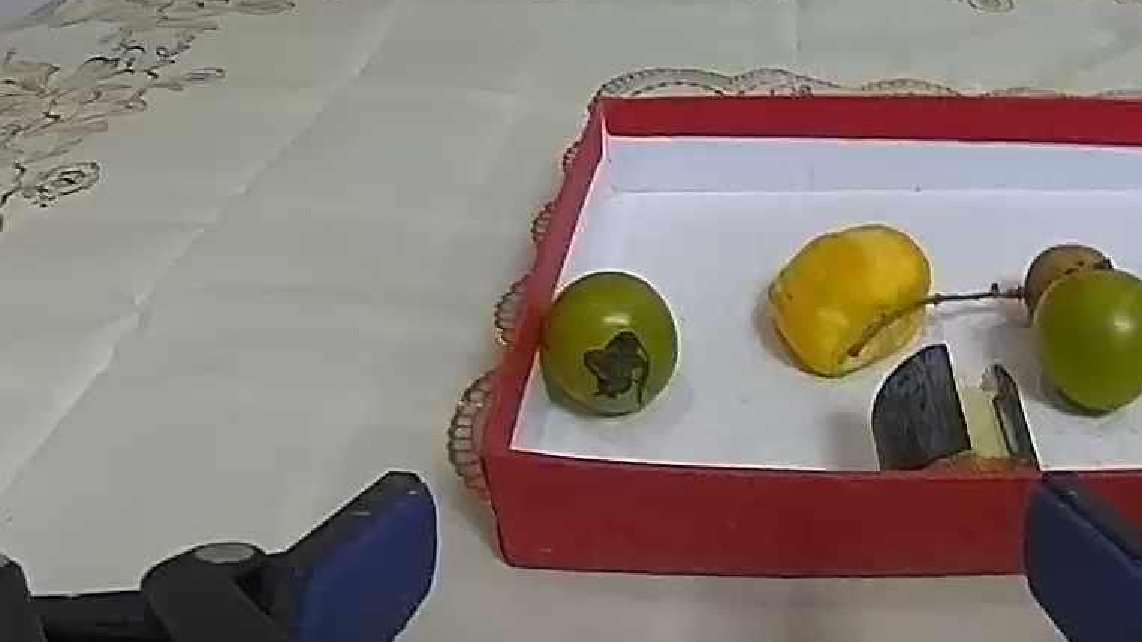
<question>Width across the green round fruit at x=605, y=331, please.</question>
<answer>3.3 cm.</answer>
<question>What distance is the small round brown fruit at x=1054, y=262 from the camera at?</question>
<answer>30.8 cm.</answer>
<question>Estimate the camera's range to the green round fruit at x=605, y=331.</question>
<answer>26.6 cm.</answer>
<question>Measure the green round fruit at x=605, y=331 to the small round brown fruit at x=1054, y=262, straight line.</question>
<answer>12.9 cm.</answer>
